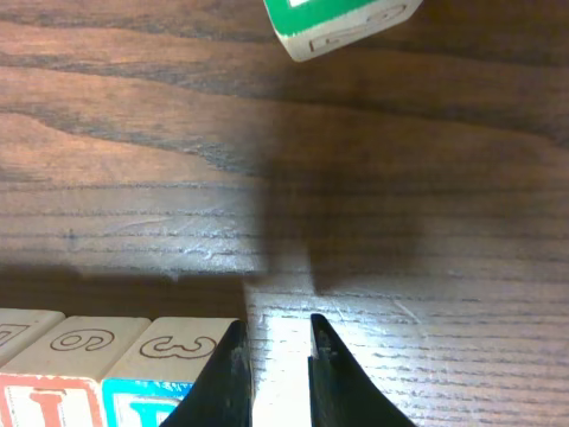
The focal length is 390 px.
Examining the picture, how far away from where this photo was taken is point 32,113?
0.11 m

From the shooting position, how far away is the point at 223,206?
0.11m

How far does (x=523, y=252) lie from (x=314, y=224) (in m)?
0.05

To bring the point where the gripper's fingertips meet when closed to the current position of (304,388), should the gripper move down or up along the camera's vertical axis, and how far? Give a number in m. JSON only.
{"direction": "down", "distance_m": 0.019}

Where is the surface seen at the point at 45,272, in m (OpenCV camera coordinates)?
(-0.076, 0.019, 0.119)

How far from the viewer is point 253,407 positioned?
12.0cm

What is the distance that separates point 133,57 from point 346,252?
0.08m

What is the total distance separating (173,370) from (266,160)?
5.7 cm

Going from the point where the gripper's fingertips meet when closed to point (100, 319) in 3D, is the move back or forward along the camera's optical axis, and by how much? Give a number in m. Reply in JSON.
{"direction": "forward", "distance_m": 0.022}

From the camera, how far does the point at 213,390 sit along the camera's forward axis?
0.06 m

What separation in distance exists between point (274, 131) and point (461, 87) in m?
0.05

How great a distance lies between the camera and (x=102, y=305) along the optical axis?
119 millimetres

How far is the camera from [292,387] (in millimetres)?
117

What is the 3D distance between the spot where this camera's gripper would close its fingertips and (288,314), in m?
0.02

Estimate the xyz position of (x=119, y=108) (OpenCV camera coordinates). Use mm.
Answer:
(-46, -29, 105)

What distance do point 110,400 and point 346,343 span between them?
6.4cm

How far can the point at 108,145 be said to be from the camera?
0.353ft

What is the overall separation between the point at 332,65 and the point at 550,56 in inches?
1.97

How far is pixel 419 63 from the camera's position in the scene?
0.310ft

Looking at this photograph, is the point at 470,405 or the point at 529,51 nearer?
the point at 529,51

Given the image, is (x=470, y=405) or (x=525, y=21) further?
(x=470, y=405)

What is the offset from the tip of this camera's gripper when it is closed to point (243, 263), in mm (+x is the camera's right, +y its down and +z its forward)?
(-8, -20, 16)

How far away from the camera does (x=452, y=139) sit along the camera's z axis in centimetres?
9.7

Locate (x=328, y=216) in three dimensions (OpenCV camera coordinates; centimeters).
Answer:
(1.2, 0.1, 10.5)
